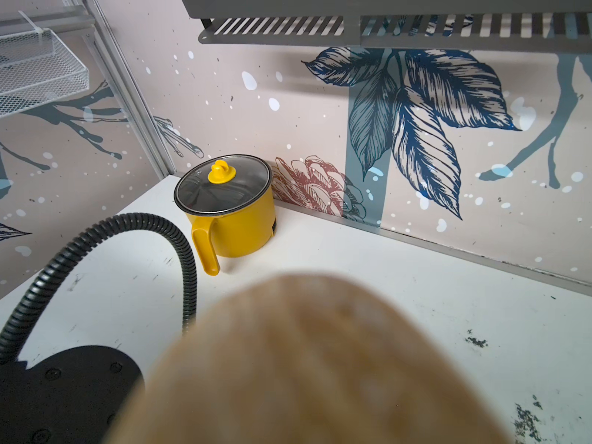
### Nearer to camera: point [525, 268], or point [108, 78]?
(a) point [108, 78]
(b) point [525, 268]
b

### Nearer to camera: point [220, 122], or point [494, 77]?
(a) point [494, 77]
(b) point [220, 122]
a

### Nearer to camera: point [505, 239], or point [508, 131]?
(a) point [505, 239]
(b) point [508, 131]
b

